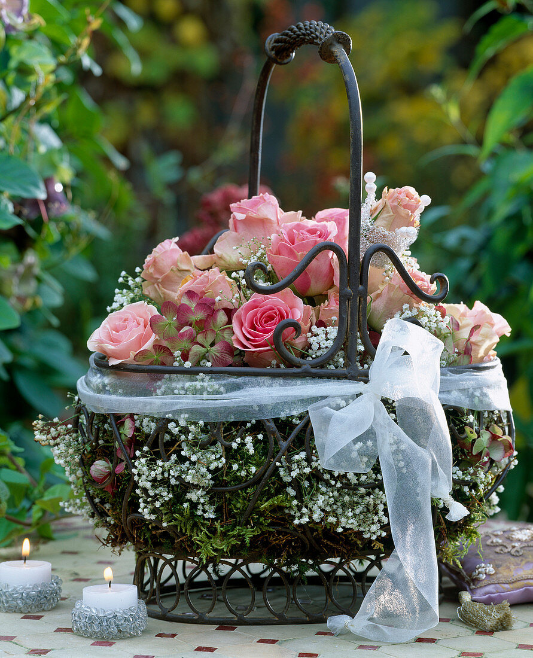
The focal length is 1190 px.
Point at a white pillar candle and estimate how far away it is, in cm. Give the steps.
Location: (110, 594)
Opposite edges: (83, 594), (137, 596)
Size in pixels = √((137 - 83)² + (596 - 594)²) = 54 px
True size ≈ 3.8 cm
Depth = focal length · true size / size in pixels = 1190 · 3.8 / 54 = 83.7 cm
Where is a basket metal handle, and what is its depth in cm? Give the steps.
Location: (350, 268)
Opposite edges: (306, 23), (329, 357)
Size in pixels = √((329 - 306)² + (357 - 23)²) = 335 px
True size ≈ 23.8 cm
Depth = focal length · true size / size in pixels = 1190 · 23.8 / 335 = 84.5 cm
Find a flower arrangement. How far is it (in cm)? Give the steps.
Location: (243, 335)
Opposite edges: (68, 502), (480, 302)
Size in pixels = √((480 - 68)² + (502 - 302)²) = 458 px
True size ≈ 33.0 cm
Depth = focal length · true size / size in pixels = 1190 · 33.0 / 458 = 85.7 cm
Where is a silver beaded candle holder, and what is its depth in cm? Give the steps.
Location: (109, 621)
Opposite edges: (72, 622), (146, 621)
Size in pixels = √((146 - 72)² + (622 - 621)²) = 74 px
True size ≈ 5.2 cm
Depth = focal length · true size / size in pixels = 1190 · 5.2 / 74 = 83.6 cm
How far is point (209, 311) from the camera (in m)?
0.85
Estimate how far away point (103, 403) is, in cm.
84.9
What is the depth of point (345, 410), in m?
0.82
